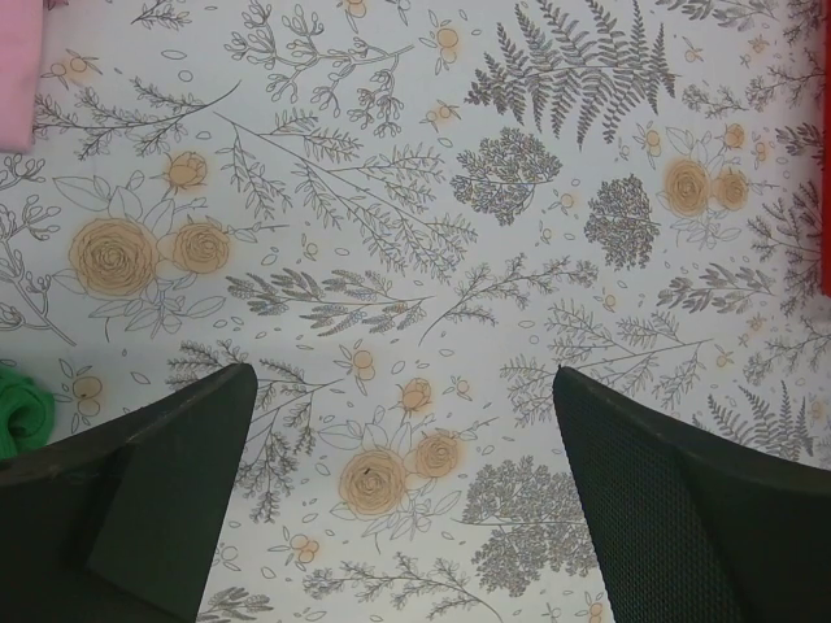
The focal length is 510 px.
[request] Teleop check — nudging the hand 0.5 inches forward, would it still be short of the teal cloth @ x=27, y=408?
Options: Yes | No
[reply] Yes
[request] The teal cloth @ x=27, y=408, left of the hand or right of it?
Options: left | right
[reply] left
